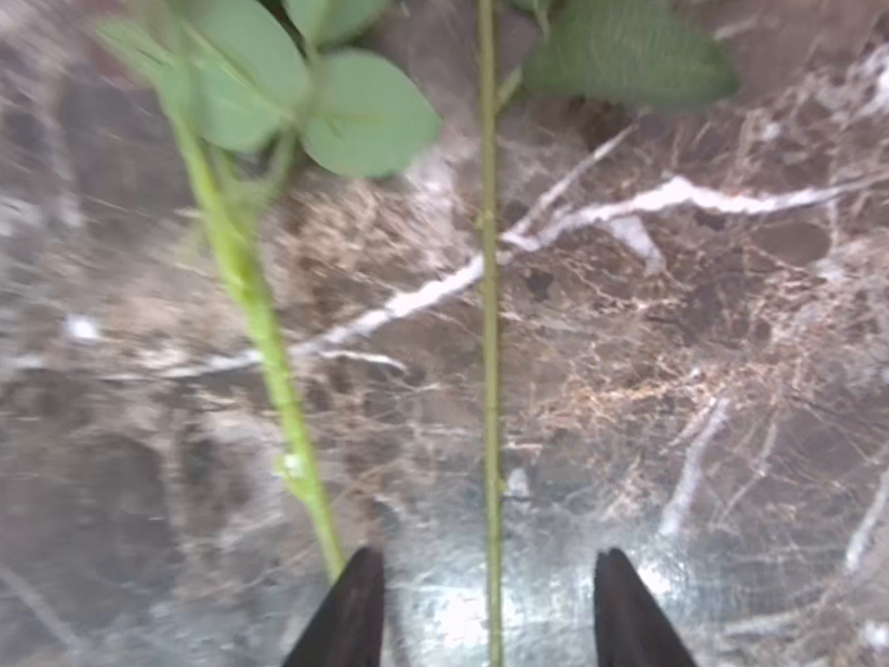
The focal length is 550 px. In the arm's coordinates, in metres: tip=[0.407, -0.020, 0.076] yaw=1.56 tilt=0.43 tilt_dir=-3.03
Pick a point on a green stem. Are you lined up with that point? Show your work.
Green stem: pixel (492, 518)
Going straight down, the gripper lands at: (500, 439)
Offset right in the picture ≈ -0.003 m
Offset up in the picture ≈ -0.022 m
Picture right, in the arm's axes = (cos(yaw), sin(yaw)) = (cos(1.56), sin(1.56)) = (0.011, 1.000)
Picture up, in the arm's axes = (-sin(yaw), cos(yaw)) = (-1.000, 0.011)
Move = offset right * picture right + offset up * picture up = -0.003 * (0.011, 1.000) + (-0.022) * (-1.000, 0.011) = (0.022, -0.003) m
New position = tip + move = (0.407, -0.020) + (0.022, -0.003) = (0.429, -0.023) m
Length of the move = sqrt(0.022^2 + (-0.003)^2) = 0.022 m
Lined up (within 0.02 m)? 0.022 >= 0.02, so no
